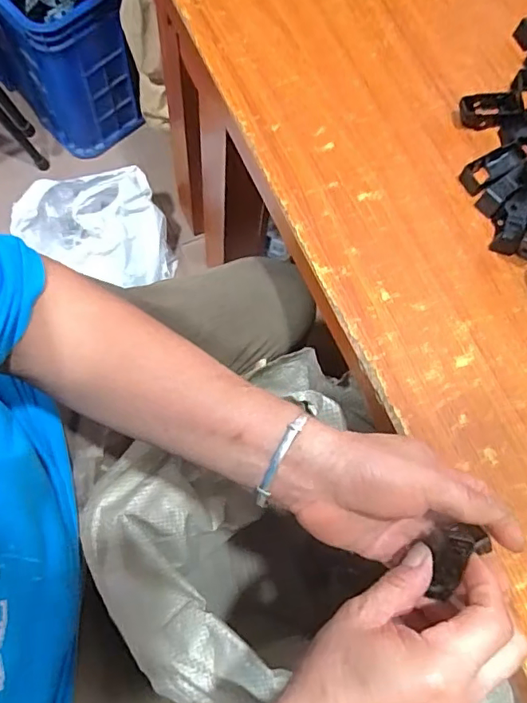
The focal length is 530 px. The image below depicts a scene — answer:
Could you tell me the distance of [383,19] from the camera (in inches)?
20.80

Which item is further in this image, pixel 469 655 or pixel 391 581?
pixel 391 581

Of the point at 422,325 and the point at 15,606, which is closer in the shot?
the point at 15,606

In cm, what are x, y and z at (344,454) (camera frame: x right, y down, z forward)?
(4.5, 5.9, 30.0)

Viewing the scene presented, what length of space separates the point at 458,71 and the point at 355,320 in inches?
10.44

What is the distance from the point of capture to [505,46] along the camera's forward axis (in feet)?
1.74

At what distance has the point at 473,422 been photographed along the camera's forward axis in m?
0.41

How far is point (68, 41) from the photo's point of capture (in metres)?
0.91

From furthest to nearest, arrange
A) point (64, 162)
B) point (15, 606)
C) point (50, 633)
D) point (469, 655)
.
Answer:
point (64, 162), point (50, 633), point (15, 606), point (469, 655)

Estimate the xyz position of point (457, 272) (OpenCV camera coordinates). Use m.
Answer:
(0.155, -0.061, 0.453)

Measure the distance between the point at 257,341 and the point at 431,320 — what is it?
17.5cm

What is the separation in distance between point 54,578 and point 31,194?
2.587 feet

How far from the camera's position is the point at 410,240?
0.46m

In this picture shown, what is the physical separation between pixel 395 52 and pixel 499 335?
28.3cm

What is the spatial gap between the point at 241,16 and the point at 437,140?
21.6cm

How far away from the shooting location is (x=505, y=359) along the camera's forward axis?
1.403ft

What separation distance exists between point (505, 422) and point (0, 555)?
0.36 meters

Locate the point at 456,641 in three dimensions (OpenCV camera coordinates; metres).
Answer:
(0.096, 0.146, 0.265)

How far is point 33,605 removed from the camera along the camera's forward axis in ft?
1.06

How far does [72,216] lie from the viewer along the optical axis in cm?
93.8

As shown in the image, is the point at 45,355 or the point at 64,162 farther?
the point at 64,162

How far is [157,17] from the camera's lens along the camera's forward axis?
783 mm

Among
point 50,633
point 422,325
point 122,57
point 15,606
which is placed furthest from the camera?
point 122,57
